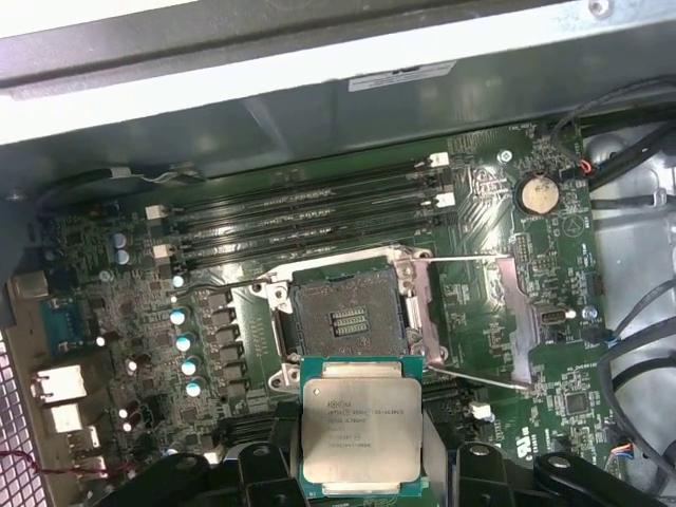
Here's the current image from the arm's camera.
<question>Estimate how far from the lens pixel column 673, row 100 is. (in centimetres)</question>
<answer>approx. 23.7 cm</answer>
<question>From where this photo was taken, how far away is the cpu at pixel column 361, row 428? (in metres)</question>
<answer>approx. 0.144 m</answer>
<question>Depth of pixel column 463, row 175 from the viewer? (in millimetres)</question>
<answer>approx. 231 mm</answer>
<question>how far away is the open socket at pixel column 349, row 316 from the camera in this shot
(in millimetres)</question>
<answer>approx. 235 mm</answer>
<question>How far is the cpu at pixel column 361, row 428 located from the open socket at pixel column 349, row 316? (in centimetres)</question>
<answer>approx. 9.5 cm</answer>
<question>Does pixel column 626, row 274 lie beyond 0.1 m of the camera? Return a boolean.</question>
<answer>true</answer>
